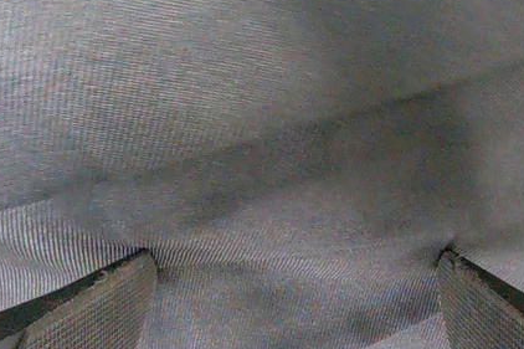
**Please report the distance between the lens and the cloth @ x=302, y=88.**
Along the camera's viewing axis, the cloth @ x=302, y=88 is 0.107 m out.

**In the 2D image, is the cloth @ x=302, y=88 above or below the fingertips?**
In the 2D image, the cloth @ x=302, y=88 is above the fingertips.

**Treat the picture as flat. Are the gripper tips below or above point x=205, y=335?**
In the picture, the gripper tips are above point x=205, y=335.

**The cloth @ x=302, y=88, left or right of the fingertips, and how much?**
The TCP must translate sideways to align with the cloth @ x=302, y=88, by 0.004 m to the right.

